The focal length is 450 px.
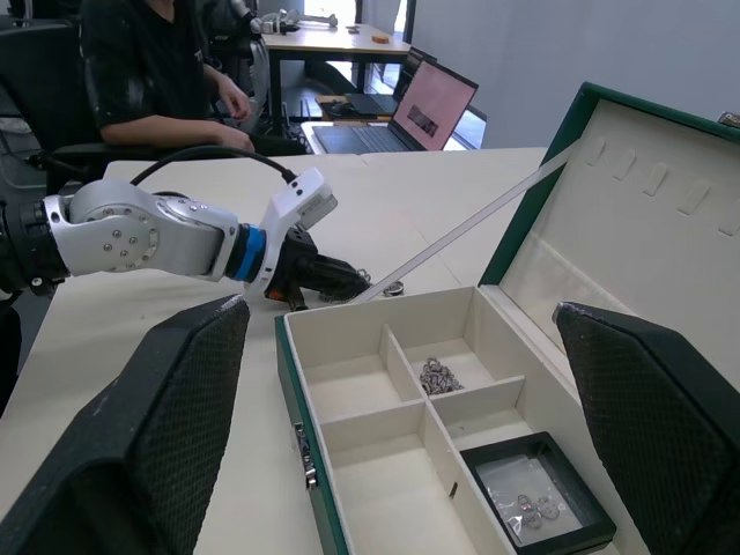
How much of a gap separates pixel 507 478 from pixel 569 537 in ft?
0.15

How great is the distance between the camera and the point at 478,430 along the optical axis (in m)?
0.31

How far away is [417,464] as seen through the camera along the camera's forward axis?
0.29 meters

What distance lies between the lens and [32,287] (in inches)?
11.87

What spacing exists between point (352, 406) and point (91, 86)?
3.024 feet

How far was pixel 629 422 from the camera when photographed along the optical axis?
0.08 metres

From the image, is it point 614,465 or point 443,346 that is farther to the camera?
point 443,346

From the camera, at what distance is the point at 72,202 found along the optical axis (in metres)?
0.30

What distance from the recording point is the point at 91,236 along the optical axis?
0.971ft

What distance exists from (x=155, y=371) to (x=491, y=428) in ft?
0.95

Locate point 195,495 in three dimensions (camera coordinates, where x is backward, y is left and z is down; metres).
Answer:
(-0.071, 0.028, 0.034)

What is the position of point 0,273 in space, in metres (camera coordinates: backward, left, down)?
(-0.286, 0.237, -0.002)

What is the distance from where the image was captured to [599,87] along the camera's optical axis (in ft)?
0.94

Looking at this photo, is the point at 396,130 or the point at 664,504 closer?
the point at 664,504

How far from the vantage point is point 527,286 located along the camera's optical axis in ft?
1.14

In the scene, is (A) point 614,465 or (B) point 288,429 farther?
(B) point 288,429

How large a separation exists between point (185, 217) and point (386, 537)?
0.25 metres
